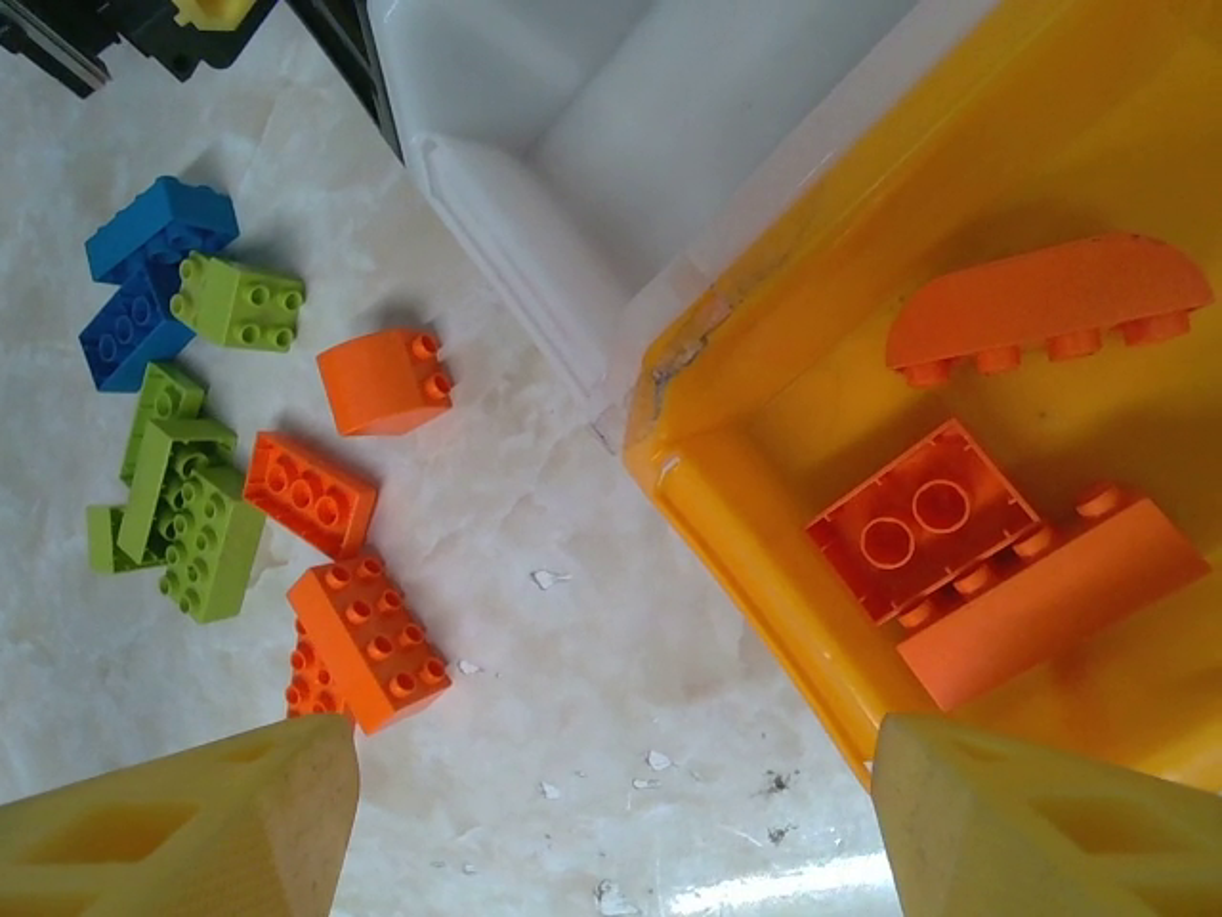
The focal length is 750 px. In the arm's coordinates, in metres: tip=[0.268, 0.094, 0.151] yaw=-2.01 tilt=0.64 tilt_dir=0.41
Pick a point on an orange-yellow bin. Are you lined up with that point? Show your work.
Orange-yellow bin: at (764, 554)
Spot straight below the gripper: (820, 594)
Offset right in the image ≈ -0.013 m
Offset up in the image ≈ 0.009 m
Image right, in the arm's axes = (cos(yaw), sin(yaw)) = (cos(-2.01), sin(-2.01)) = (-0.425, -0.905)
Image up, in the arm's axes = (-sin(yaw), cos(yaw)) = (0.905, -0.425)
Move = offset right · image right + offset up · image up = -0.013 · (-0.425, -0.905) + 0.009 · (0.905, -0.425) = (0.014, 0.008) m
Goal = tip + move = (0.268, 0.094) + (0.014, 0.008) = (0.282, 0.102) m
Length of the move = √(0.014² + 0.008²) = 0.016 m
Lined up (within 0.02 m)? 0.016 < 0.02, so yes
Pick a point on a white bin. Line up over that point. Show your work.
White bin: at (573, 113)
Spot straight below the gripper: (820, 594)
Offset right in the image ≈ -0.091 m
Offset up in the image ≈ 0.146 m
Image right, in the arm's axes = (cos(yaw), sin(yaw)) = (cos(-2.01), sin(-2.01)) = (-0.425, -0.905)
Image up, in the arm's axes = (-sin(yaw), cos(yaw)) = (0.905, -0.425)
Move = offset right · image right + offset up · image up = -0.091 · (-0.425, -0.905) + 0.146 · (0.905, -0.425) = (0.171, 0.020) m
Goal = tip + move = (0.268, 0.094) + (0.171, 0.020) = (0.439, 0.114) m
Length of the move = √(0.171² + 0.020²) = 0.172 m
Lined up to begin with (within 0.02 m)? 0.172 ≥ 0.02, so no
